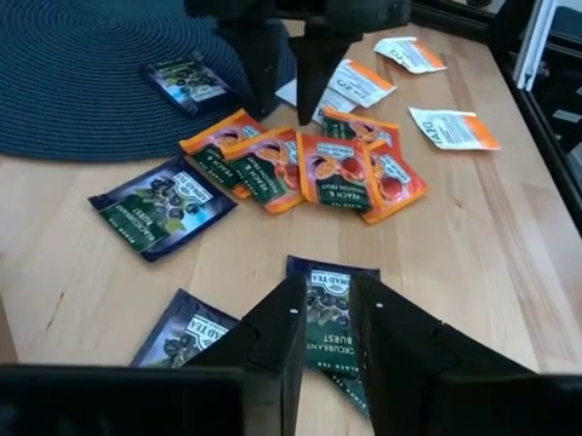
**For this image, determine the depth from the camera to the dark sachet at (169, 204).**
About 26.5 cm from the camera.

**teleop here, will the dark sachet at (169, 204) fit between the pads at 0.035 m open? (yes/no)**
No

